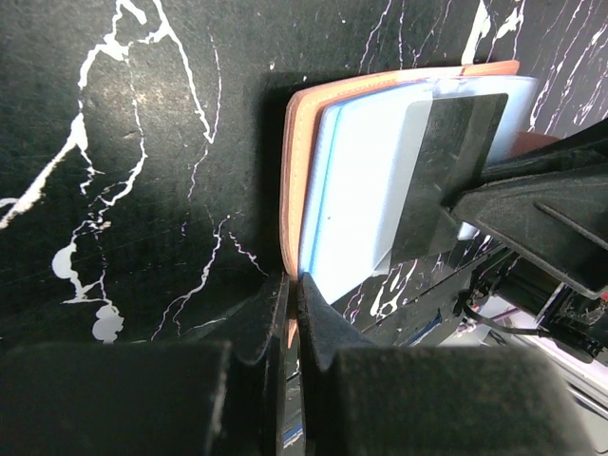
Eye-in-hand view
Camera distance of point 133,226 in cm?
9.7cm
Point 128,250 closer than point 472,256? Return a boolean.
true
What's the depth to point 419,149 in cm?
15.4cm
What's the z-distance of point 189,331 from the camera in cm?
13.3cm
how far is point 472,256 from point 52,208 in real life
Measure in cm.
34.9cm
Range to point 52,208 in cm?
8.2cm
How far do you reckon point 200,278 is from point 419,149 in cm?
10.1cm
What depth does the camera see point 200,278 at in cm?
12.4cm
